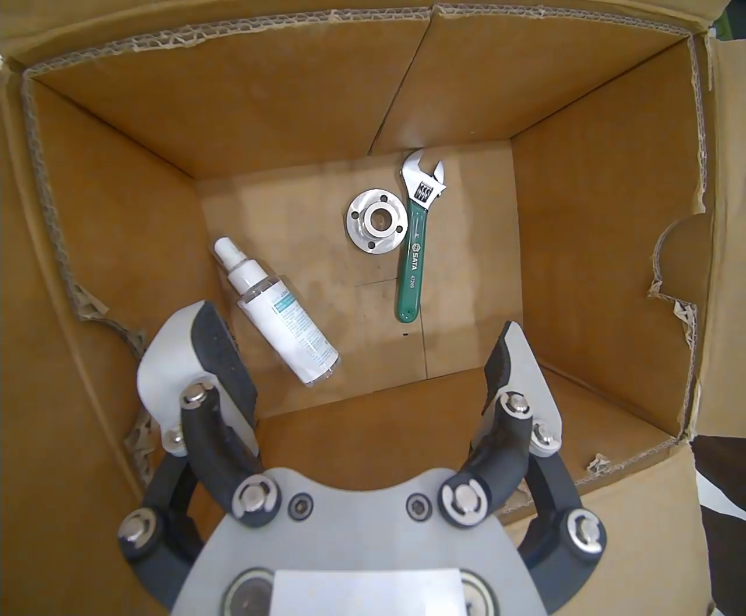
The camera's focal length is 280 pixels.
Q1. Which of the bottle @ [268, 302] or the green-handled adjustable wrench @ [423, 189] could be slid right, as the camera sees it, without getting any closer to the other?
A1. the green-handled adjustable wrench

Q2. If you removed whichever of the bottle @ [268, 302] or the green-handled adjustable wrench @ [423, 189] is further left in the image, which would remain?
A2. the green-handled adjustable wrench

